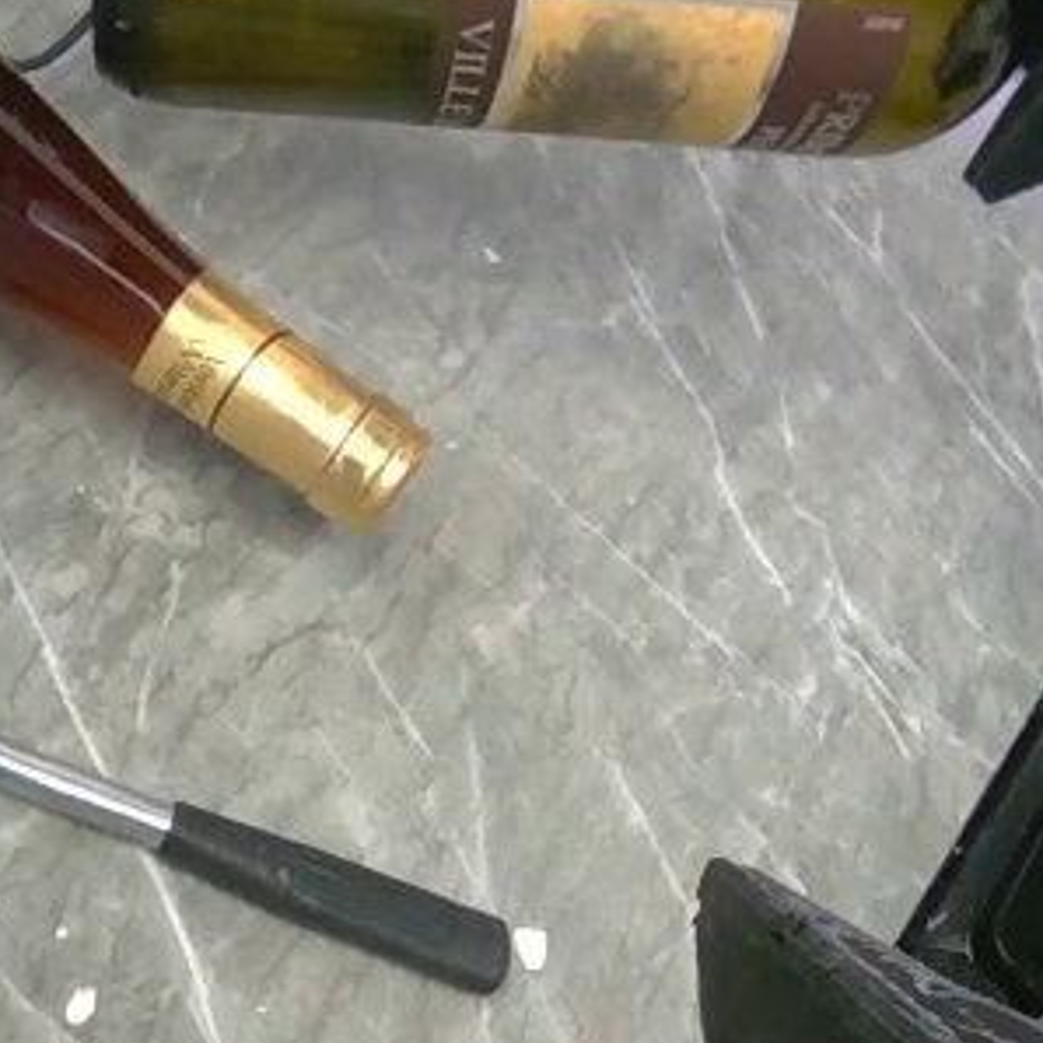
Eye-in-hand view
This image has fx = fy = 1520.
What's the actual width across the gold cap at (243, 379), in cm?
Looks like 2.6 centimetres.

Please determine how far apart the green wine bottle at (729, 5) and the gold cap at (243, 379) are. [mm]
Estimated: 129 millimetres.

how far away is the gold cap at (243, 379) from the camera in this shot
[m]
It's about 0.323 metres away.

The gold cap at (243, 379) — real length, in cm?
I'd say 6.1 centimetres.

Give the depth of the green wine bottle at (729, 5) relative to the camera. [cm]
About 31.7 centimetres from the camera.

